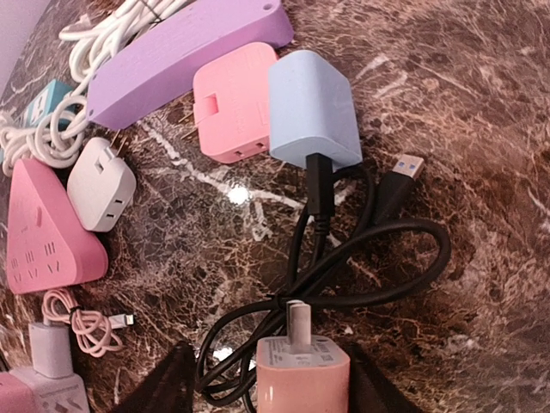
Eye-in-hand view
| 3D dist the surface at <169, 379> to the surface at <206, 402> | 9.3 centimetres. |
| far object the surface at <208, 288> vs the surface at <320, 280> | The surface at <208, 288>. |
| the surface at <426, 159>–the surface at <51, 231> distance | 24.0 centimetres. |
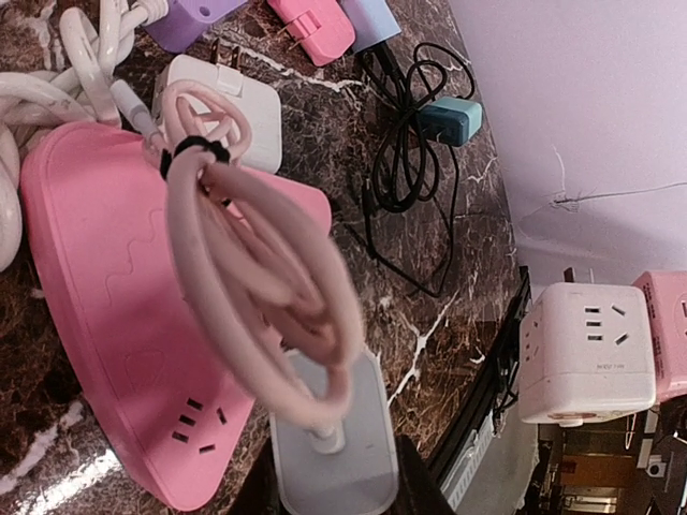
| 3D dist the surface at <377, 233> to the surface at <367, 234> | 1.3 centimetres. |
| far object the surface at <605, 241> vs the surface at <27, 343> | The surface at <605, 241>. |
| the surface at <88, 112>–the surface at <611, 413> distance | 22.8 centimetres. |
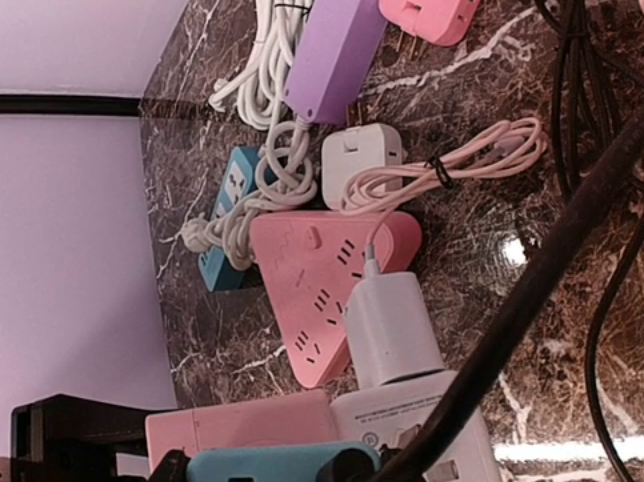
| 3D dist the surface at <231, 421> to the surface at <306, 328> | 18.4 centimetres. |
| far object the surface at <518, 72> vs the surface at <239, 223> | The surface at <239, 223>. |
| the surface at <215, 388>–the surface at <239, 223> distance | 28.2 centimetres. |
